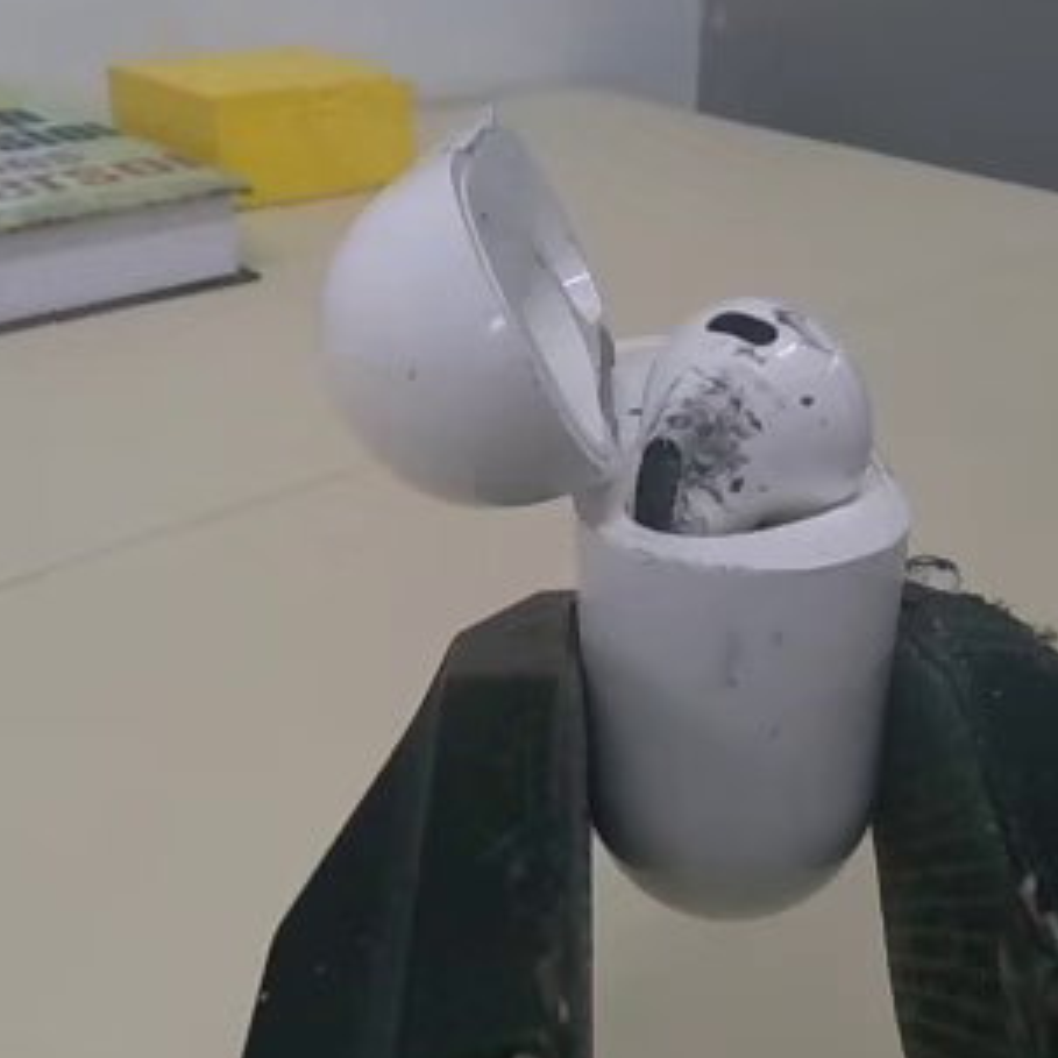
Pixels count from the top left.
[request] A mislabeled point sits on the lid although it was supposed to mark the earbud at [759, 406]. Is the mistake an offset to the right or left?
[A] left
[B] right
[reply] [A]
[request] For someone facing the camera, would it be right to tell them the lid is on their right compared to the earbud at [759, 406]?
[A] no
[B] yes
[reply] [B]
